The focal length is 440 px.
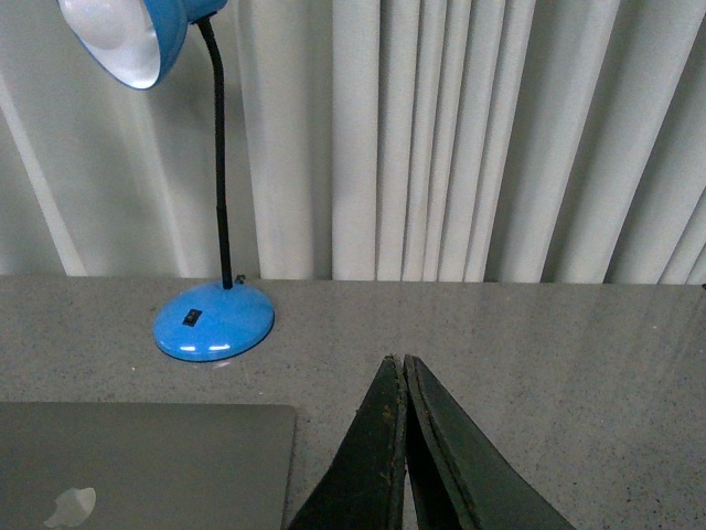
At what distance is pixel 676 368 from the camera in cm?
48.1

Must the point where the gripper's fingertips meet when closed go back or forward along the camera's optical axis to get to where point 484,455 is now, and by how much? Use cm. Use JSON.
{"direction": "back", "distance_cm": 3.2}

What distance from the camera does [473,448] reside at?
0.069 meters

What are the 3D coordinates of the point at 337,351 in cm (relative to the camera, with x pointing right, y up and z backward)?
(-1.9, -9.2, -49.9)

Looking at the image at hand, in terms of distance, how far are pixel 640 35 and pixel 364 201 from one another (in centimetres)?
35.0

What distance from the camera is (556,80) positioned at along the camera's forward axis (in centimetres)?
49.0

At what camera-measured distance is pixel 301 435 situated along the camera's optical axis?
39.8 centimetres

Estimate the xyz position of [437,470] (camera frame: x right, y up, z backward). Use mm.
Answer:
(14, -32, -71)

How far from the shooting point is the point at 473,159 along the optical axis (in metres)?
0.523

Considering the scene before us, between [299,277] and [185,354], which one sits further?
[299,277]

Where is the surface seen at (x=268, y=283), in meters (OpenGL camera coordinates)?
(-0.120, -0.018, -0.622)

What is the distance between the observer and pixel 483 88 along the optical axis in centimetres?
47.5

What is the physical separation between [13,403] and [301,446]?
11.21 inches

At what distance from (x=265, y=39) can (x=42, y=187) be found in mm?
339

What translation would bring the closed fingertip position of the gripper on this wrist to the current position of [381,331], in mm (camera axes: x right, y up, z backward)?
(25, -52, -430)

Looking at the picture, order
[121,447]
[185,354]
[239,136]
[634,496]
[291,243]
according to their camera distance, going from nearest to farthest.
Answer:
[634,496] < [121,447] < [185,354] < [239,136] < [291,243]

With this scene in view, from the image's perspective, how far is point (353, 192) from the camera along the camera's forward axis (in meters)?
0.554

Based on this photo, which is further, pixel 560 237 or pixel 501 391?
pixel 560 237

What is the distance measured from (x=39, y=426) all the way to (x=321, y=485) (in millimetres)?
451

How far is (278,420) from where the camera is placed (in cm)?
40.5

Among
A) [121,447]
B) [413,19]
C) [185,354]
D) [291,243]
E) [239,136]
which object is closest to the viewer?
[121,447]

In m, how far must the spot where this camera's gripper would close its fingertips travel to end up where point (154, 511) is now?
0.322

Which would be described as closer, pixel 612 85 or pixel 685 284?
pixel 612 85

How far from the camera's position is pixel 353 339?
1.697ft

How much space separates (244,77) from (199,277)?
0.946 ft

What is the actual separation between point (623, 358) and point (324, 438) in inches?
13.82

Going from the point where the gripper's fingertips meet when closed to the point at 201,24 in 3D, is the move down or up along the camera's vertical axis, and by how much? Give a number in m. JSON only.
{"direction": "up", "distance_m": 0.248}
